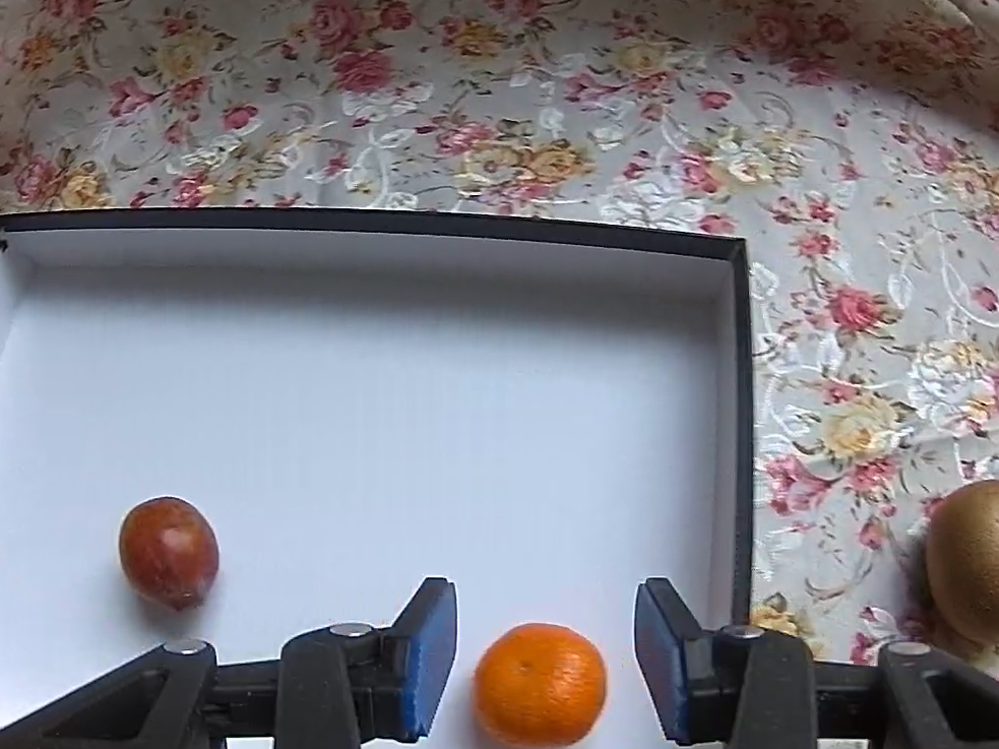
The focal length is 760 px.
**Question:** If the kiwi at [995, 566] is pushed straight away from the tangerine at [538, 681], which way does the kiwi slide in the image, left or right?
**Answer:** right

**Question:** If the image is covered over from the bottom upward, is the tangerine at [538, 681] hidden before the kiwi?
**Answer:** yes

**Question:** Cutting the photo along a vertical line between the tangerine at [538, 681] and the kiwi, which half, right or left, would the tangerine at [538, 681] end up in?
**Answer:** left

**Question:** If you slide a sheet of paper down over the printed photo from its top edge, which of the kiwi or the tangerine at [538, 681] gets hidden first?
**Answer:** the kiwi

